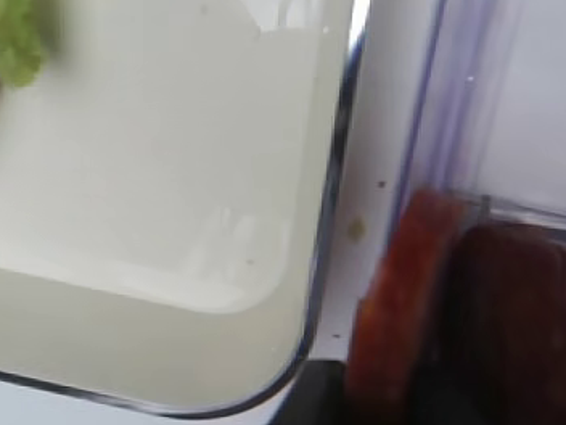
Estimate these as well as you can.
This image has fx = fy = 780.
Are the camera and the spot at column 499, row 20 separated by more than 9 cm?
=> yep
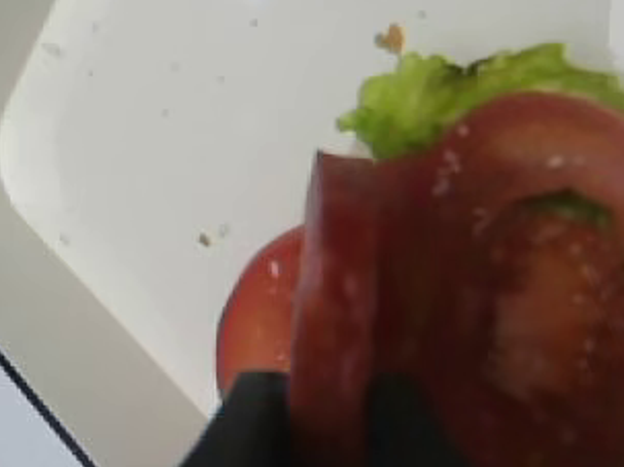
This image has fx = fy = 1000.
Are the camera and the spot at column 202, row 149 separated by more than 13 cm?
=> yep
